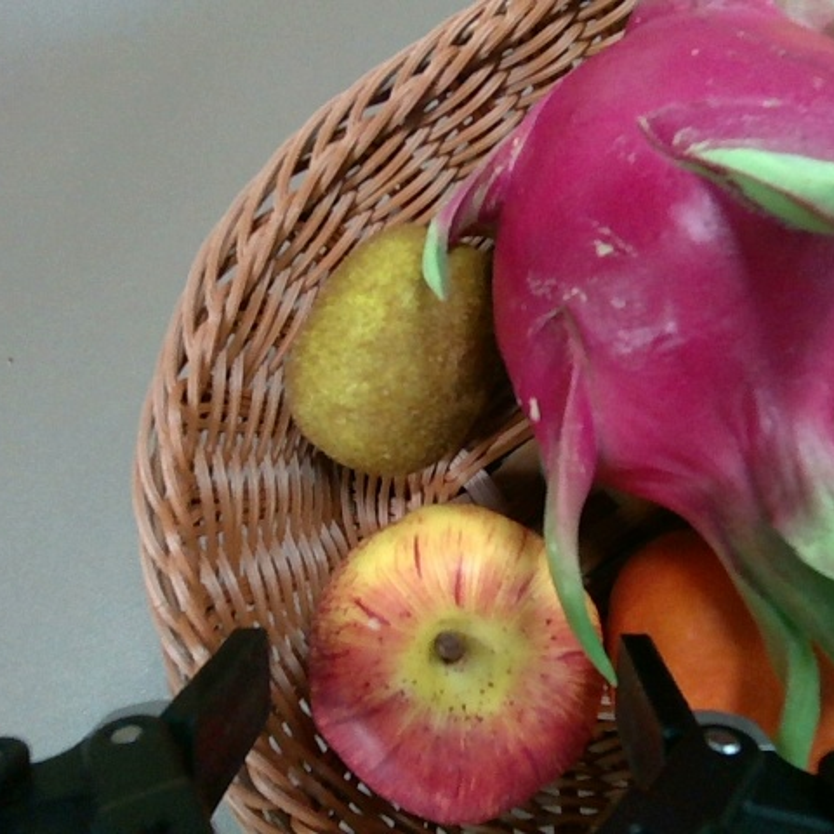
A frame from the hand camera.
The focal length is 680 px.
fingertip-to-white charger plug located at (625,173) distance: no white charger plug visible
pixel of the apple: (454,661)
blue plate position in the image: blue plate not visible
